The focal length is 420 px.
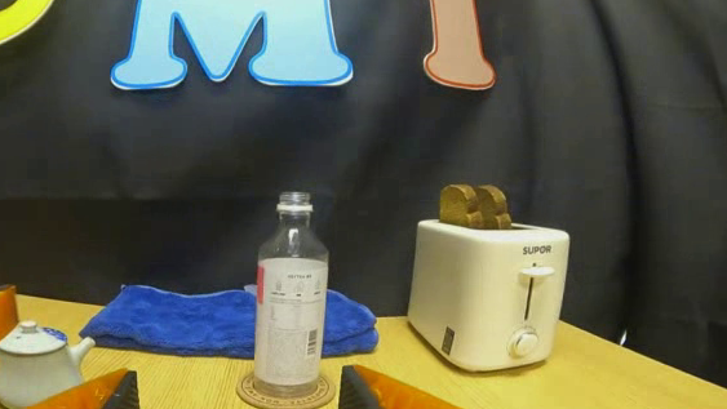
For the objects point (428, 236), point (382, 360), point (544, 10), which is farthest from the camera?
point (544, 10)

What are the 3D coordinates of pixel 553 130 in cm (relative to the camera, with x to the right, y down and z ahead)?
(35.1, -14.1, 66.7)

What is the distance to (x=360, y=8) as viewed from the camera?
1.878ft

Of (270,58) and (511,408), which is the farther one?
(270,58)

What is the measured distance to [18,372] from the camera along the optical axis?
0.591 feet

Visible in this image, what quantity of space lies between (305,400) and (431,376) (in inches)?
5.49

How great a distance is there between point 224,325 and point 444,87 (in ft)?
1.63

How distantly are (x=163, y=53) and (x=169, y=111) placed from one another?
102 mm

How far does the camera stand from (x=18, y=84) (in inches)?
16.47

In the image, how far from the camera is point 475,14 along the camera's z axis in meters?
0.64

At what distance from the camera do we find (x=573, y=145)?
2.204 feet

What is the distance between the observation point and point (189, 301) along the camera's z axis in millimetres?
474

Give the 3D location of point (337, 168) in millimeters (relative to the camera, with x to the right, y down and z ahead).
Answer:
(-34, -56, 560)

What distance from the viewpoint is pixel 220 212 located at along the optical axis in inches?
20.28

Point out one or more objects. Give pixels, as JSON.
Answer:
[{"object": "water bottle", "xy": [291, 293]}]

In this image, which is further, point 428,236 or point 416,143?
point 416,143

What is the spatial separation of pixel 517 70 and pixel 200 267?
0.63 m

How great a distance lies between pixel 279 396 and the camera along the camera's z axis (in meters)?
0.30
